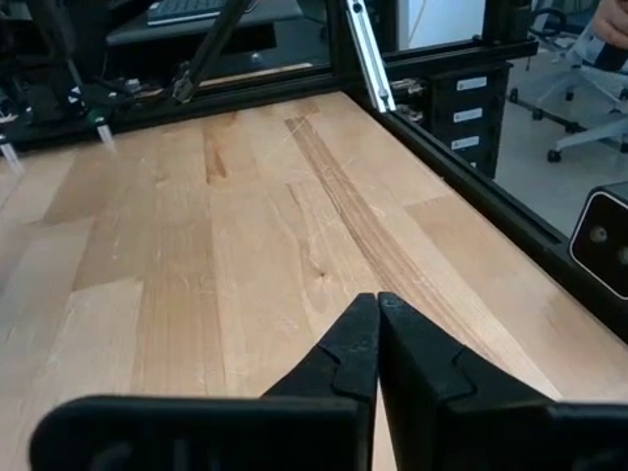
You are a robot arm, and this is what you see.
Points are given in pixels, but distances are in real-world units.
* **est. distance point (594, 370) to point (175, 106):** 510 millimeters
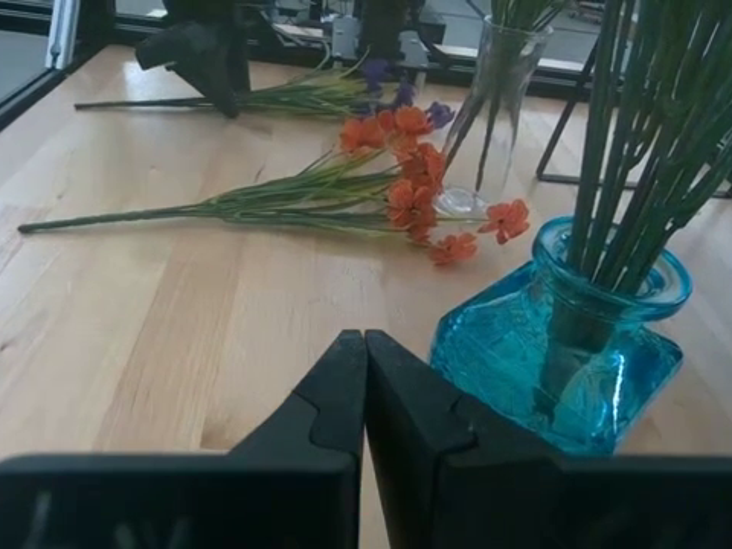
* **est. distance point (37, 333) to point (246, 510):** 272 millimeters
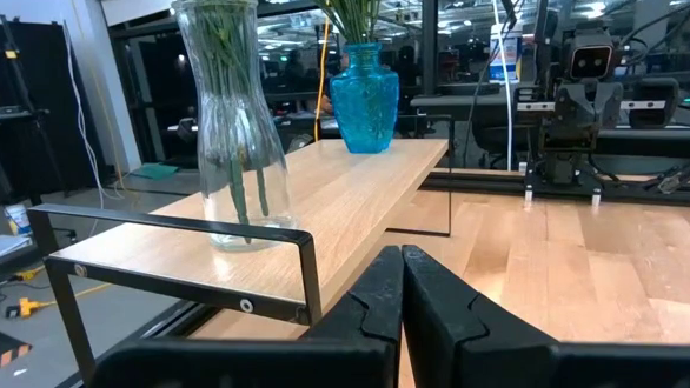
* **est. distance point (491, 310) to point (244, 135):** 184 millimeters
